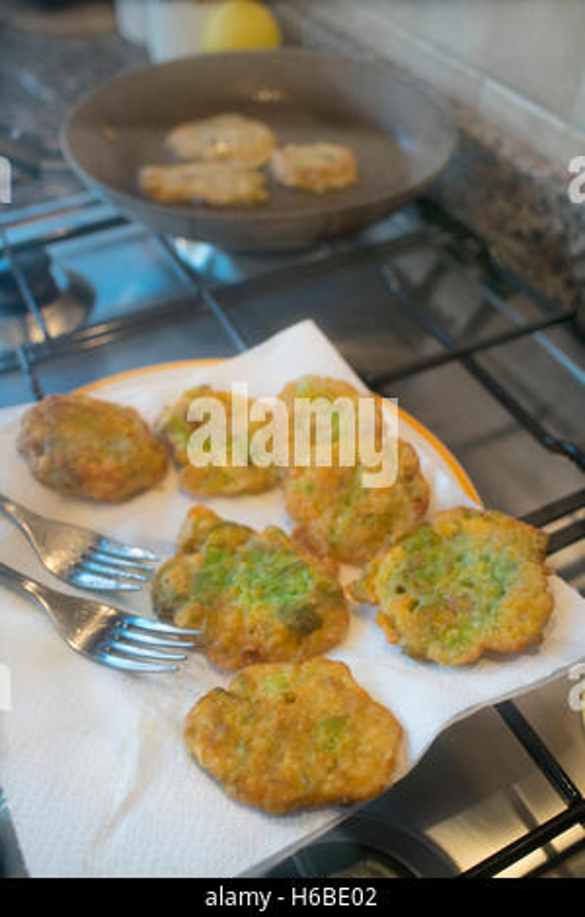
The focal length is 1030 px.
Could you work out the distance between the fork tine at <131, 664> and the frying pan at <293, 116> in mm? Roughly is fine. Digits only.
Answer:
448
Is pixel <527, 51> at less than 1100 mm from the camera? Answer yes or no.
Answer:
yes
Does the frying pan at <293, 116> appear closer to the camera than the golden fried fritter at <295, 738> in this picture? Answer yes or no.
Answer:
no
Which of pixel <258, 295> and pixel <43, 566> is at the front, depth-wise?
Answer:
pixel <43, 566>
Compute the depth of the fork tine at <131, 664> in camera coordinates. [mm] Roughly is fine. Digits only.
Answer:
391
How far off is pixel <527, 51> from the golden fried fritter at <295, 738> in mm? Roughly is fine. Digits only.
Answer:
407
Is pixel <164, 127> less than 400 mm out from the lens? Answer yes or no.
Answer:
no
